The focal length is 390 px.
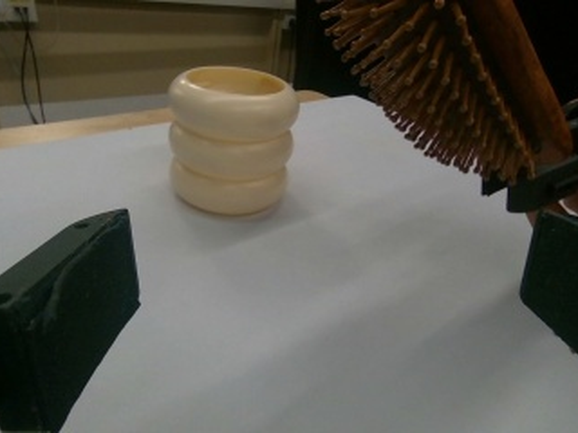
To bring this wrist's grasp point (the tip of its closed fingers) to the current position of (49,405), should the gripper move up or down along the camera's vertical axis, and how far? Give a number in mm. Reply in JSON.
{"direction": "down", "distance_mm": 22}

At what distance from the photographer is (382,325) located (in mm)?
251

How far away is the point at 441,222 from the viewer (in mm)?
366

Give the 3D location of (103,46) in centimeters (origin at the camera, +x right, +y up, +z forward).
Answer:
(-66.7, 61.5, 140.1)

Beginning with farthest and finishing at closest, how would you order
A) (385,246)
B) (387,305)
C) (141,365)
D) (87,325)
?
(385,246)
(387,305)
(141,365)
(87,325)

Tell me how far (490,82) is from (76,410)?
0.754 feet

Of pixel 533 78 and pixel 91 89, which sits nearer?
pixel 533 78

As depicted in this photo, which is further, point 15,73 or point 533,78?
point 15,73

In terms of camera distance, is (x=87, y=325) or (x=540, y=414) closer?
(x=87, y=325)

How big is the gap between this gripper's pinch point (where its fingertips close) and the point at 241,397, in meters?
0.123

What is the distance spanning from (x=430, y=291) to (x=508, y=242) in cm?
12.0

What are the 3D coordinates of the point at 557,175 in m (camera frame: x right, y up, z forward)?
(0.139, 0.021, 0.202)

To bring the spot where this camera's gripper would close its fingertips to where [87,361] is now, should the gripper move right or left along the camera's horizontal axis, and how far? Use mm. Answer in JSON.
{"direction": "left", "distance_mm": 45}

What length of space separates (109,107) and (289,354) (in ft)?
5.097

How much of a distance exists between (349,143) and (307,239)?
0.219 metres

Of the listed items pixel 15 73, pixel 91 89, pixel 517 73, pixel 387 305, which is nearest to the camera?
pixel 517 73

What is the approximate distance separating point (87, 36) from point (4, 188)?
4.224 ft

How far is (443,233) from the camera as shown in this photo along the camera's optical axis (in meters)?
0.350

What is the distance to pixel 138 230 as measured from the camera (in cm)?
29.9

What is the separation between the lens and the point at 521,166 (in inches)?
7.23

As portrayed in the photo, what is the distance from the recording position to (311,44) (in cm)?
140.4

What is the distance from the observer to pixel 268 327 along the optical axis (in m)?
0.238

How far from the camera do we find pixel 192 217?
32.1 cm

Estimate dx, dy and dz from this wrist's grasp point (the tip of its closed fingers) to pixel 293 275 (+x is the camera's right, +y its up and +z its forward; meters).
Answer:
(-0.006, -0.034, 0.166)

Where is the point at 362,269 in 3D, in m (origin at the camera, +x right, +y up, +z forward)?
(0.055, -0.040, 0.295)

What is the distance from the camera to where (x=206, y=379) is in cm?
20.3

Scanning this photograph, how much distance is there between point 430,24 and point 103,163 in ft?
1.077
